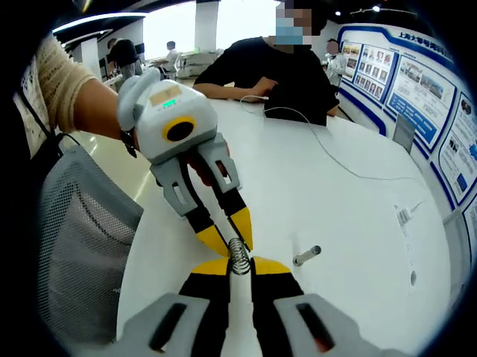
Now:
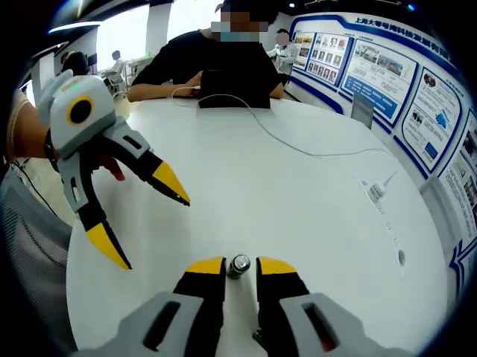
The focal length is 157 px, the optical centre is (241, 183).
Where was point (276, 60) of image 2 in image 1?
[327, 69]
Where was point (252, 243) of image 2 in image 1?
[309, 241]
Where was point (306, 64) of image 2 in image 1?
[354, 76]
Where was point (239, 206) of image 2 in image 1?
[302, 211]
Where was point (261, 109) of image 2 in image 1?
[318, 126]
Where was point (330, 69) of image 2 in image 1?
[376, 84]
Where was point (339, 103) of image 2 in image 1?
[383, 120]
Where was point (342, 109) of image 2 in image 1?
[385, 127]
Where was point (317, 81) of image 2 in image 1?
[363, 95]
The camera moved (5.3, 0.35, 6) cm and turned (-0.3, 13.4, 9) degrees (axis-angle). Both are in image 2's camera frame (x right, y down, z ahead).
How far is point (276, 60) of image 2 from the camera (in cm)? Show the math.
Same point in image 1: (327, 69)
Lens distortion: too large to triangulate
Depth ≈ 163.8 cm
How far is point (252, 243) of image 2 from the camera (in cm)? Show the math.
Same point in image 1: (309, 241)
Lens distortion: too large to triangulate
Depth ≈ 18.0 cm
